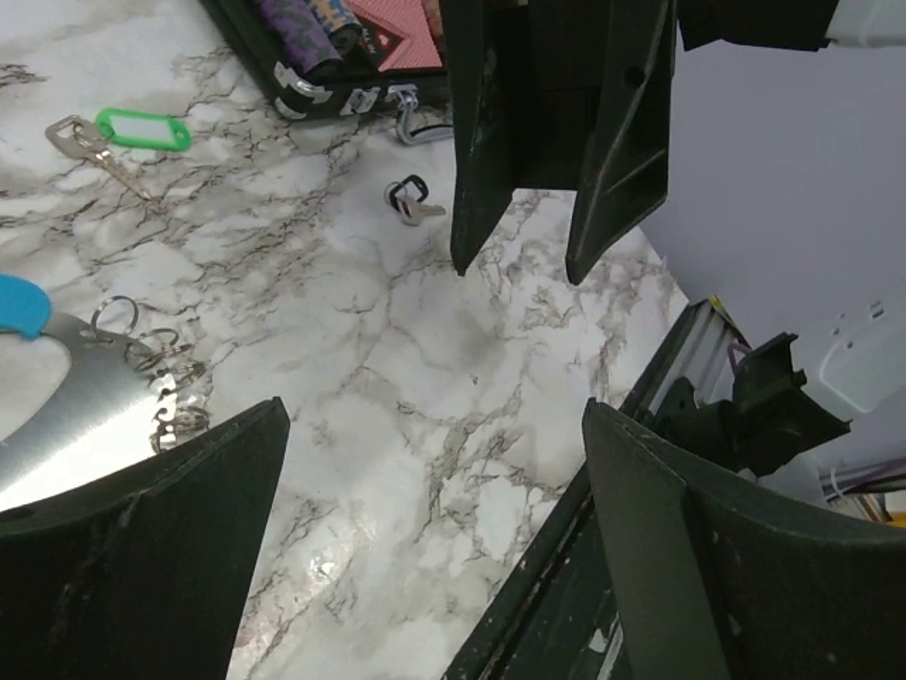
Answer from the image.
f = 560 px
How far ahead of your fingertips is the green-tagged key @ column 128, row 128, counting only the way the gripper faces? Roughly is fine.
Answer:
8 inches
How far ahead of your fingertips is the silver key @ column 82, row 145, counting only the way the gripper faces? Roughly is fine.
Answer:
7 inches
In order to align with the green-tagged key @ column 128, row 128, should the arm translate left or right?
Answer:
left
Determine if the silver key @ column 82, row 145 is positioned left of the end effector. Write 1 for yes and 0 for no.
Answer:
1
